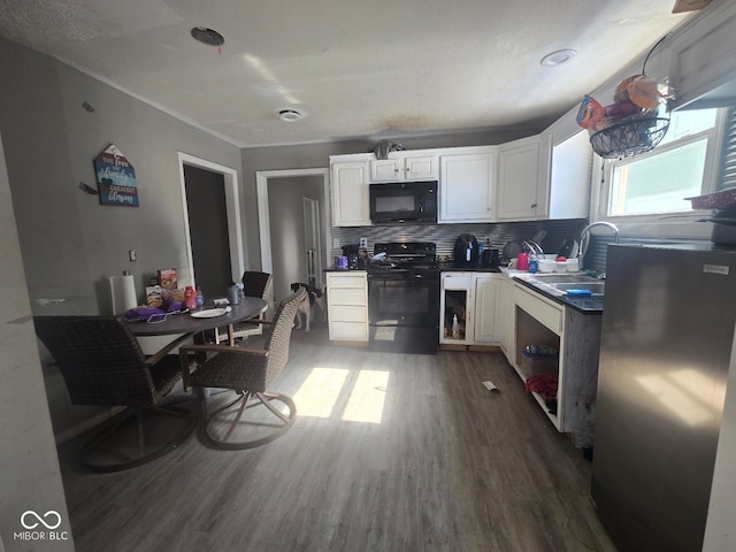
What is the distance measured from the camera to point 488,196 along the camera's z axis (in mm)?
3125

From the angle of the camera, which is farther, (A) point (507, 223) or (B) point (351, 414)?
(A) point (507, 223)

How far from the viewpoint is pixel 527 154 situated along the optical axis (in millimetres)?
2789

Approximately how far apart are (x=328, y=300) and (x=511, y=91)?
2.56m

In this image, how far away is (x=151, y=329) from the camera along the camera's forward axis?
5.52 feet

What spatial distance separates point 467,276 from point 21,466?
9.79 ft

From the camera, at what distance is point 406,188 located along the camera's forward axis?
10.5 feet

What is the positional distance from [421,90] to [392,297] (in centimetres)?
186

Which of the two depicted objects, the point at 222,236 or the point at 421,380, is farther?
the point at 222,236

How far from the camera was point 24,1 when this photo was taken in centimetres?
134

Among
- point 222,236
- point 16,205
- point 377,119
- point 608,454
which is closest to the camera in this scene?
point 608,454

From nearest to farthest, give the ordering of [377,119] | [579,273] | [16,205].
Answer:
[16,205] < [579,273] < [377,119]

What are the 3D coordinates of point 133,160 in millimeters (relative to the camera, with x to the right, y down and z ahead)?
(-1858, -917, 2326)

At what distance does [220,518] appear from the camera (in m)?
1.33

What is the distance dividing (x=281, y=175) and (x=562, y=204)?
313 cm

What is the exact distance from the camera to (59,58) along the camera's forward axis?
180 cm

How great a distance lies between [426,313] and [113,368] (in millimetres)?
2454

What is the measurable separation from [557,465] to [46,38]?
364 cm

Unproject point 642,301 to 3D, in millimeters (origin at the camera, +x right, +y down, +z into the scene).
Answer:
(942, 89, 1007)

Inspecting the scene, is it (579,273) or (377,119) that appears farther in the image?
(377,119)

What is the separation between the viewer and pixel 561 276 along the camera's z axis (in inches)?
92.4

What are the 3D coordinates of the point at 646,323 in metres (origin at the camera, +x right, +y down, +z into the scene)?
(0.94, 0.16, 0.99)

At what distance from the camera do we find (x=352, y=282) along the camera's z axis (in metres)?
3.22
